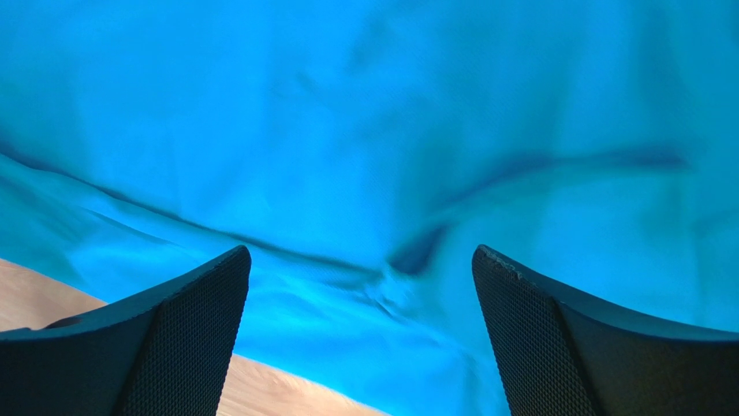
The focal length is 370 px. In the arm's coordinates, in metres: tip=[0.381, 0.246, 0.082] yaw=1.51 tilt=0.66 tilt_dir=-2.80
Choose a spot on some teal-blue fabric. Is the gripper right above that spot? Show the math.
Teal-blue fabric: pixel (360, 136)
Going straight down, the gripper lands at: (398, 207)
Error right in the image ≈ -0.021 m
Error up in the image ≈ 0.039 m
Image right, in the arm's axes = (cos(yaw), sin(yaw)) = (cos(1.51), sin(1.51)) = (0.061, 0.998)
Image up, in the arm's axes = (-sin(yaw), cos(yaw)) = (-0.998, 0.061)
Move = error right · image right + error up · image up = -0.021 · (0.061, 0.998) + 0.039 · (-0.998, 0.061) = (-0.040, -0.019) m
Target = tip + move = (0.381, 0.246) + (-0.040, -0.019) = (0.341, 0.227) m
Length of the move = √((-0.040)² + (-0.019)²) = 0.044 m
Lined up (within 0.02 m)? 0.044 ≥ 0.02, so no
